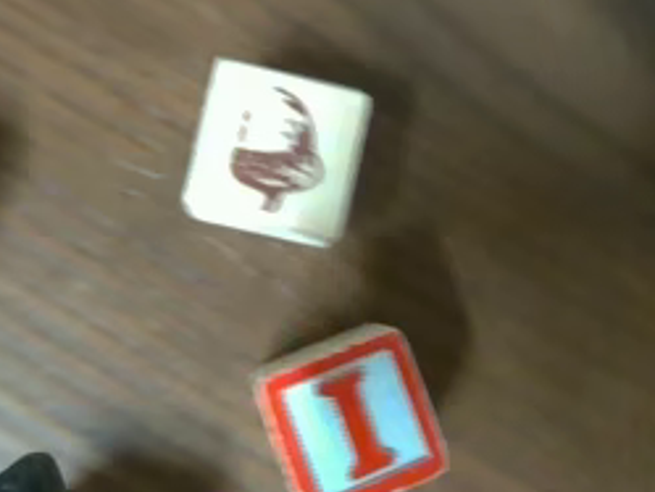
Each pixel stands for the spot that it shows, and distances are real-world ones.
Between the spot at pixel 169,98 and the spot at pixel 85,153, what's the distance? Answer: ~0.9 inches
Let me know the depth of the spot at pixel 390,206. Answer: ~7.8 inches
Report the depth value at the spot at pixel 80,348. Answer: ~7.5 inches
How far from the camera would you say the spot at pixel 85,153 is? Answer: ~7.6 inches
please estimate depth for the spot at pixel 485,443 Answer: ~7.8 inches
